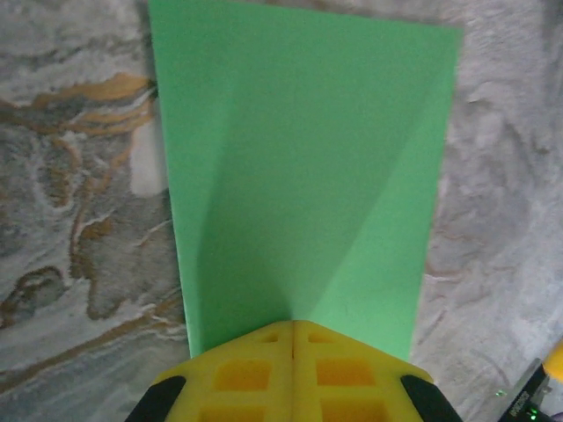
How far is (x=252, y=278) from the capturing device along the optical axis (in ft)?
0.265

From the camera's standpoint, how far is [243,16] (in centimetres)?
6.3

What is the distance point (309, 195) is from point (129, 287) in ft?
0.146

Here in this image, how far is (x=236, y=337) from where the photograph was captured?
0.269 ft

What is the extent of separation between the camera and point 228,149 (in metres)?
0.068

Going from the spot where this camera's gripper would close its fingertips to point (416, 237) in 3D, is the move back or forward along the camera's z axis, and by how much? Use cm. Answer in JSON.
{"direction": "forward", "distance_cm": 3.4}

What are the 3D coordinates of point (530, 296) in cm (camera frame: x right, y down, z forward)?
(19.8, 6.9, 27.7)

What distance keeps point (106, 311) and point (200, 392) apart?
22mm

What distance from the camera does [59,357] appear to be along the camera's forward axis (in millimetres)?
59

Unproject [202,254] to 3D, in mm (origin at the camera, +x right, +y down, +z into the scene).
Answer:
(-17, 9, 71)

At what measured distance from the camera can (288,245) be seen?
8.5cm

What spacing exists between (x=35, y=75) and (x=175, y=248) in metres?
0.036

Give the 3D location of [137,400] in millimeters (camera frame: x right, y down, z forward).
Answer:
(-31, 40, 71)

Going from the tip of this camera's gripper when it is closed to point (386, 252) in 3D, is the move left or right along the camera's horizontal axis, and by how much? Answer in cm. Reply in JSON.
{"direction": "right", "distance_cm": 3.2}

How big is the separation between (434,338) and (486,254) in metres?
0.055

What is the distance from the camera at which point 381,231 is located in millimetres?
110

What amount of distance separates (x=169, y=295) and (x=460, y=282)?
0.150 metres

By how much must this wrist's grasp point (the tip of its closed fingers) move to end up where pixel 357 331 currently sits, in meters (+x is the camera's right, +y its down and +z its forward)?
(0.023, 0.006, 0.023)

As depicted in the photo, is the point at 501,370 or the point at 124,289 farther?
the point at 501,370

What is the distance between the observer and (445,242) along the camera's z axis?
0.146 metres

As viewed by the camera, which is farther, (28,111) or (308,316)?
(308,316)

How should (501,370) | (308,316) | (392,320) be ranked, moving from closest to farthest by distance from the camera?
(308,316)
(392,320)
(501,370)

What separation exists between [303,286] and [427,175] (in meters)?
0.062

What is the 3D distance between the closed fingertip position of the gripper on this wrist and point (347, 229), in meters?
0.034

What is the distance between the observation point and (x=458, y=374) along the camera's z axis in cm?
21.1

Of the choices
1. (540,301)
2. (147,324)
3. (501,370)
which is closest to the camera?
(147,324)
